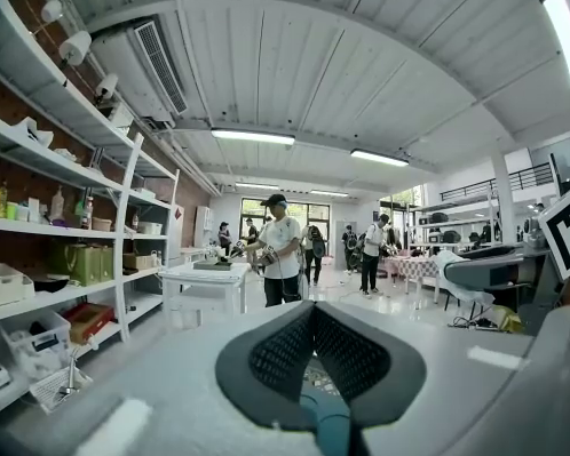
The z-distance from the camera to the spot at pixel (371, 308) is 8 ft.
The z-distance from the camera to the spot at pixel (287, 137) is 7 ft.
The z-distance from the camera to the spot at pixel (370, 266) is 10 ft.
The z-distance from the camera to the spot at pixel (223, 145) is 11 ft.
The z-distance from the camera to the spot at pixel (228, 130) is 7 ft.
The z-distance from the camera to the spot at pixel (287, 151) is 11 ft.
